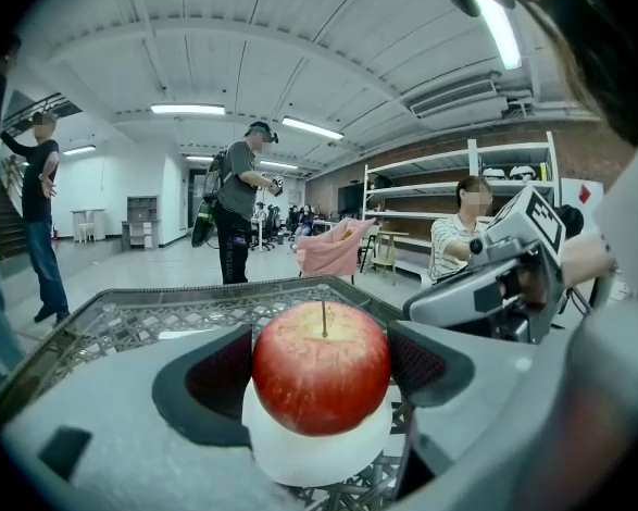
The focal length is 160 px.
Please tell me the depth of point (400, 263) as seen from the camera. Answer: Depth: 275.7 cm.
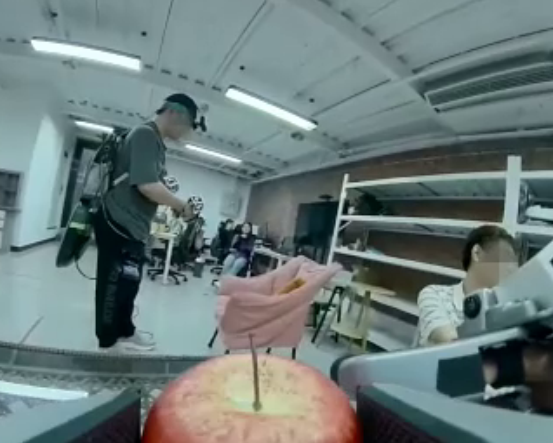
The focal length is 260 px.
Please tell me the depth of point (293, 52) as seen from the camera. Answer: Depth: 267.9 cm.
